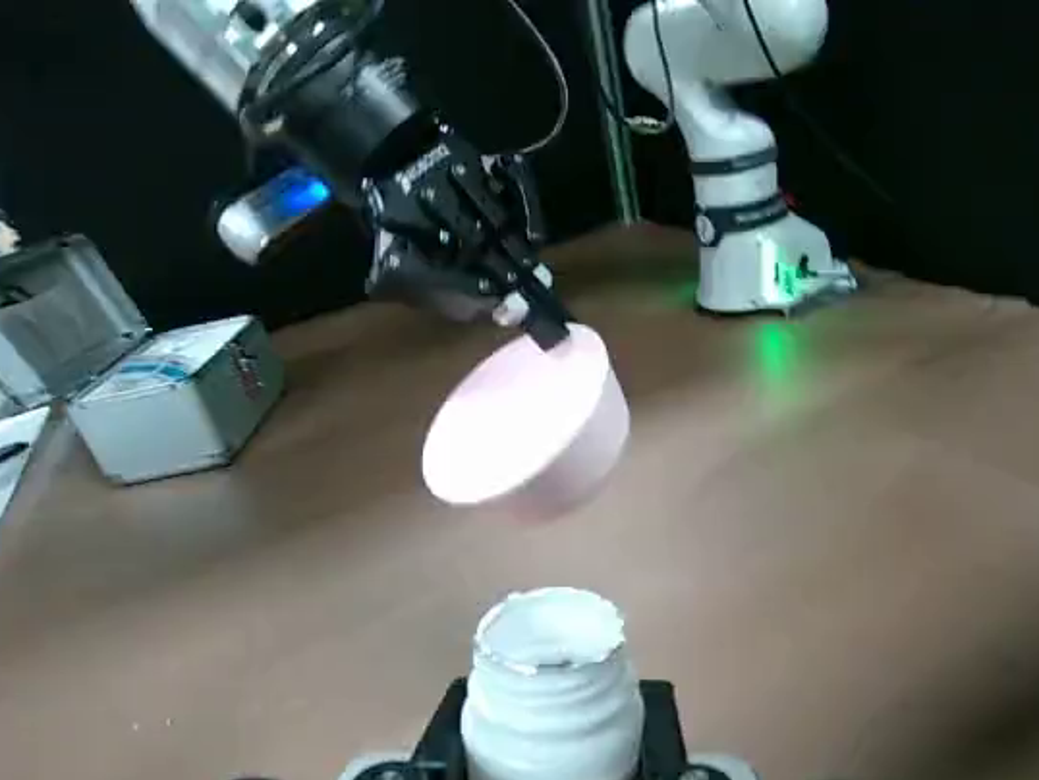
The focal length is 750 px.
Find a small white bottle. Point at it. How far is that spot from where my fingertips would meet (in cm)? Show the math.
Where the fingertips would meet: pixel (564, 717), depth ≈ 15.6 cm
Small white bottle: pixel (555, 705), depth ≈ 12.3 cm
Ahead = object depth − fingertip depth = 12.3 − 15.6 = -3.3 cm
Right of the fingertips ≈ 0.0 cm
Down from the fingertips ≈ -1.3 cm
Straight-line distance = √(ahead² + right² + down²) = √((-3.3)² + 0.0² + (-1.3)²) = 3.5 cm
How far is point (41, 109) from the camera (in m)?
1.144
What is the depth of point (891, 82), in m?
0.922
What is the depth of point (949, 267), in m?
0.975
